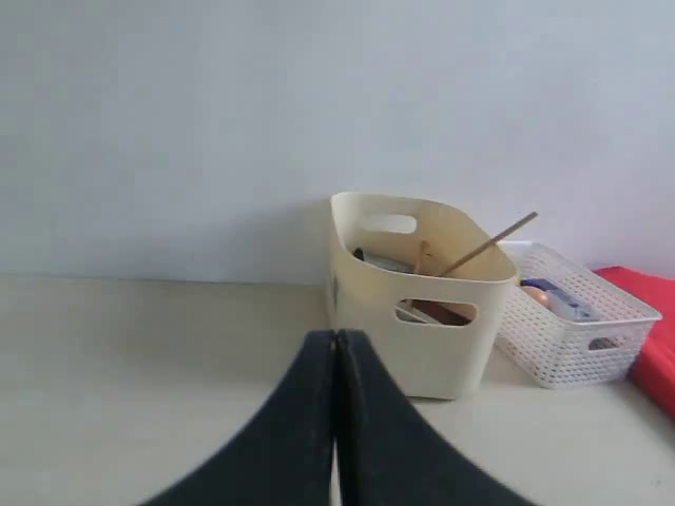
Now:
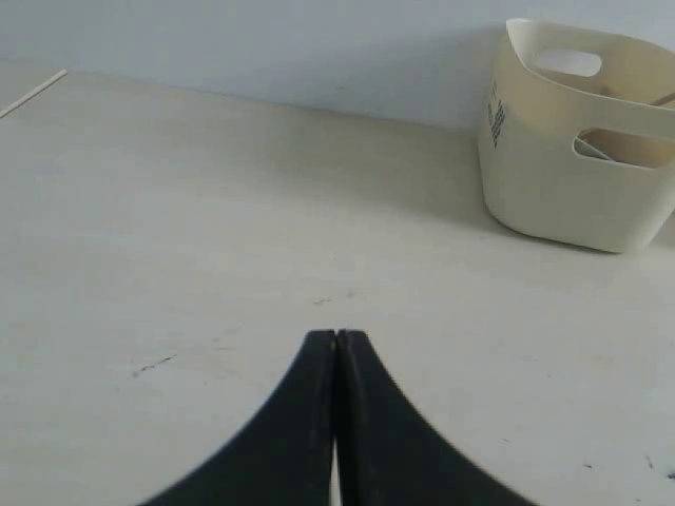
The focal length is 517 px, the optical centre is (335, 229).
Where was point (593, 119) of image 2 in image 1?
[405, 292]
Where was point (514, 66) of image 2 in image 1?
[338, 245]
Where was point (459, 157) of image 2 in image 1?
[308, 316]
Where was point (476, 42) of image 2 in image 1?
[311, 212]
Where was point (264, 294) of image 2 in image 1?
out of view
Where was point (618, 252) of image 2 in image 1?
[452, 398]
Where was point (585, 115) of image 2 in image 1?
[399, 290]
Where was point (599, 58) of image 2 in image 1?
[414, 219]
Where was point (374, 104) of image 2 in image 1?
[225, 271]
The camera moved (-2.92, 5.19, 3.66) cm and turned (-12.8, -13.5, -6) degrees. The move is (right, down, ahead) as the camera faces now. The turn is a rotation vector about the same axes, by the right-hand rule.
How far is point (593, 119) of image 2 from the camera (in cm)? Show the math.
Same point in image 1: (405, 292)
Lens distortion: small
With the camera's turn undone = (405, 292) rotated by (12.8, 13.5, 6) degrees = (534, 190)
Parallax in y = 190 - 119 = 71 px
Pixels from centre = 190 - 229 = -39 px
Depth = (focal length * move down - pixels from centre * move ahead) / parallax = (517 * 5.19 - (-39) * 3.66) / 71 = (2683.23 - (-142.74)) / 71 = 2825.97 / 71 = 39.8 cm
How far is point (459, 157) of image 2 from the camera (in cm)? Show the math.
Same point in image 1: (308, 316)
Lens distortion: small
With the camera's turn undone = (308, 316) rotated by (12.8, 13.5, 6) degrees = (428, 203)
Parallax in y = 203 - 157 = 46 px
Pixels from centre = 203 - 229 = -26 px
Depth = (focal length * move down - pixels from centre * move ahead) / parallax = (517 * 5.19 - (-26) * 3.66) / 46 = (2683.23 - (-95.16)) / 46 = 2778.39 / 46 = 60.4 cm
